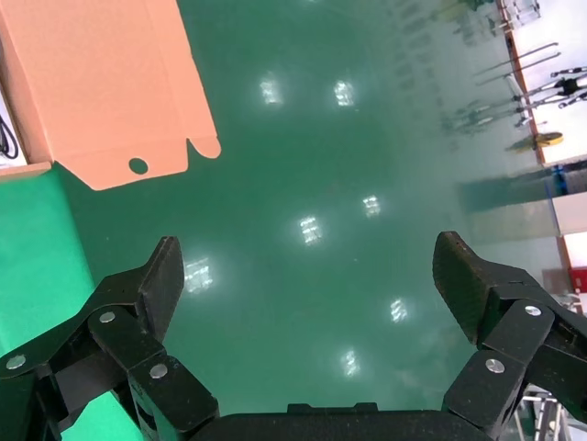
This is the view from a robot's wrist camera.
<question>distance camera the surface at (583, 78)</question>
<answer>396.2 cm</answer>
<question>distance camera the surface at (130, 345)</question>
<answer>8.9 cm</answer>
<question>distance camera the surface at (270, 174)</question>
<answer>76.6 cm</answer>
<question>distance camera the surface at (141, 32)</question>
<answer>52.0 cm</answer>
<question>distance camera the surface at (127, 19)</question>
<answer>50.4 cm</answer>
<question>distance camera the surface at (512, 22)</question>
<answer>409.0 cm</answer>
